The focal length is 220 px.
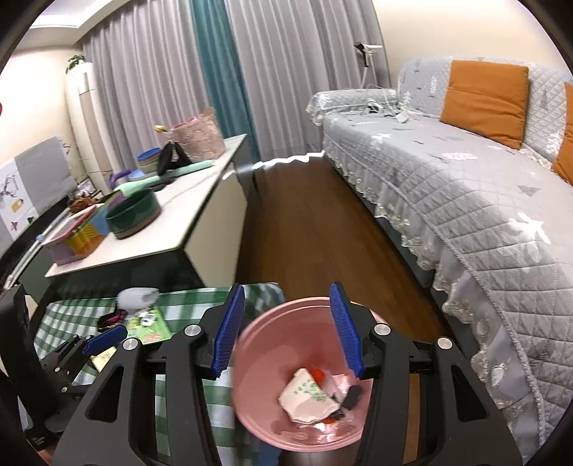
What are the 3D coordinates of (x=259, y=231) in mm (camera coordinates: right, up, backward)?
(-133, 19, -1085)

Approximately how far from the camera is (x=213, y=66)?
1433 millimetres

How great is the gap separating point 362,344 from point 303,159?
79.87 inches

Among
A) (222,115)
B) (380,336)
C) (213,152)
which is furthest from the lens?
(222,115)

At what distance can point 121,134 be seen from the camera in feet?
5.331

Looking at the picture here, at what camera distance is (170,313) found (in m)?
0.334

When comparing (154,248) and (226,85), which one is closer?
(154,248)

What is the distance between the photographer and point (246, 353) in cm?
31.3

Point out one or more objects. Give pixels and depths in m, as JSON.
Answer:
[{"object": "dark wood floor", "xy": [316, 223], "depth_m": 1.052}, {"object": "pink bin", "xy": [271, 422], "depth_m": 0.287}]

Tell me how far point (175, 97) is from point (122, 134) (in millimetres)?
714

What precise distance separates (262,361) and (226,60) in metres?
2.100

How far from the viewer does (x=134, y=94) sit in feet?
4.682

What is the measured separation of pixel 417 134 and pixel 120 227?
0.922 meters

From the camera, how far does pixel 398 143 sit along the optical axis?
56.3cm

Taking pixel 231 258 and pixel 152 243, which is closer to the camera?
pixel 152 243

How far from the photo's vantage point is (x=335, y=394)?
1.348 ft

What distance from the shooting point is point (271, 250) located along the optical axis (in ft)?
3.105

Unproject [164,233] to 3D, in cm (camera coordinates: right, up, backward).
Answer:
(-22.8, 0.4, -36.8)
